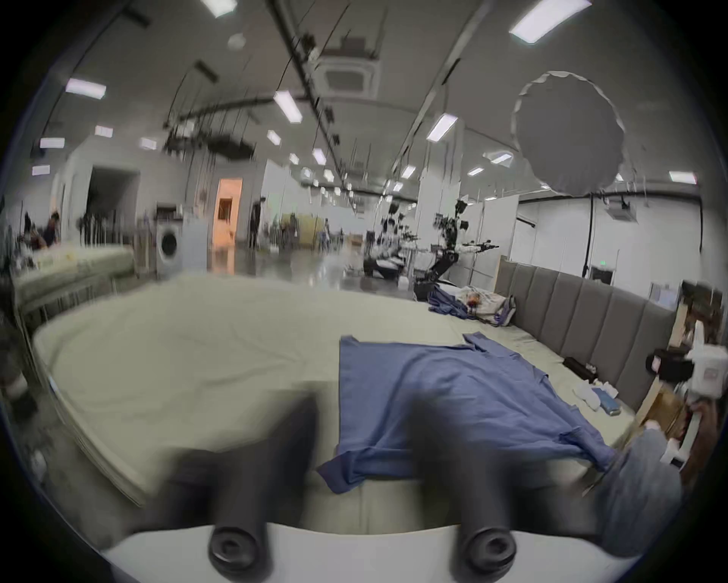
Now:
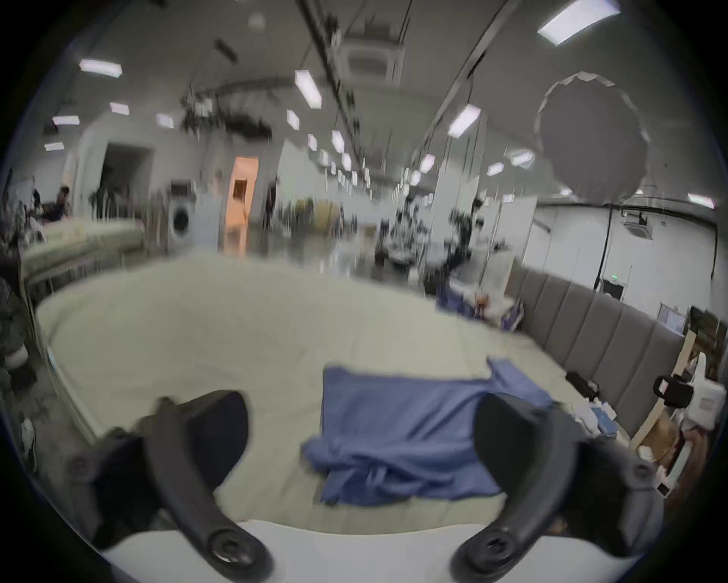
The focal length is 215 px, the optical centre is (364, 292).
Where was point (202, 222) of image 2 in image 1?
[190, 244]
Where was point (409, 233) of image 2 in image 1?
[395, 241]
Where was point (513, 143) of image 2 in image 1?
[491, 145]
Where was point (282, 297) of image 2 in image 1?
[277, 311]
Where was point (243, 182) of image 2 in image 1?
[228, 201]
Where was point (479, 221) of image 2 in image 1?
[464, 223]
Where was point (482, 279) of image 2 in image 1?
[471, 279]
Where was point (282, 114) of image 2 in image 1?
[263, 132]
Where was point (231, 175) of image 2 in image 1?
[216, 196]
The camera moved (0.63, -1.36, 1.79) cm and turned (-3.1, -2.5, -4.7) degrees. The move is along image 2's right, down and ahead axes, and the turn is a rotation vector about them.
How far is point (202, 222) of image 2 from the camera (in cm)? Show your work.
Same point in image 1: (190, 244)
Lens distortion: too large to triangulate
Depth by eye ≈ 219.2 cm
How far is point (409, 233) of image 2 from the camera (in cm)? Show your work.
Same point in image 1: (395, 241)
Lens distortion: small
Without the rotation = (395, 241) rotated by (3.1, 2.5, 4.7) degrees = (410, 231)
Parallax in y = 231 - 233 = -2 px, too small to triangulate
Depth by eye ≈ 416.6 cm
